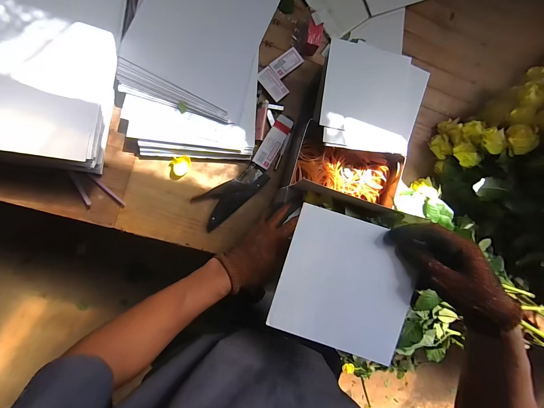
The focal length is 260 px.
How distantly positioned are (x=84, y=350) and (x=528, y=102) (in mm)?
798

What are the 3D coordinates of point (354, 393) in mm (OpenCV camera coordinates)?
(453, 1048, 1454)

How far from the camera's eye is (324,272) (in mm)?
322

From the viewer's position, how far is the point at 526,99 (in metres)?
0.489

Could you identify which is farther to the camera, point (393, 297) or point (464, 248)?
point (393, 297)

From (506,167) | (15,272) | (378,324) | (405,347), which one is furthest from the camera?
(15,272)

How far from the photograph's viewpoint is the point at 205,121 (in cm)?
50.8

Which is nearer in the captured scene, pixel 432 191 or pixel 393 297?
pixel 393 297

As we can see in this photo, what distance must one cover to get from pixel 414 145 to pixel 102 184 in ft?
2.194

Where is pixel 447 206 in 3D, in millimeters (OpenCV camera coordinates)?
(365, 6, 545)

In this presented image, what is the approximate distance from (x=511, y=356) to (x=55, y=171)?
70.2 centimetres

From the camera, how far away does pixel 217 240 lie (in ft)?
1.776

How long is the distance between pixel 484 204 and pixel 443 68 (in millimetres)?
334

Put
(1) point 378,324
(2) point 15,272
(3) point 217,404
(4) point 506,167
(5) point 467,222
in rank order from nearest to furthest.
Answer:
(3) point 217,404 < (1) point 378,324 < (4) point 506,167 < (5) point 467,222 < (2) point 15,272

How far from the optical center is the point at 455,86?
0.635m

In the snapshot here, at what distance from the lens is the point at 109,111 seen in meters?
0.482

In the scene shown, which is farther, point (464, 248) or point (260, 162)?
point (260, 162)

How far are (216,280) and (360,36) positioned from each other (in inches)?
23.42

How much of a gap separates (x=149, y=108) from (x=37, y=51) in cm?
16.0

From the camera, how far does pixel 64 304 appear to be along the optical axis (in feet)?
4.022

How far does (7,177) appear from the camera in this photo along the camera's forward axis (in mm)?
455

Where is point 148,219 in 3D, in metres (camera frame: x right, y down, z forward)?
(-0.242, 0.031, 0.515)

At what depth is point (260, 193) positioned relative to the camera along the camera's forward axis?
55.5 cm
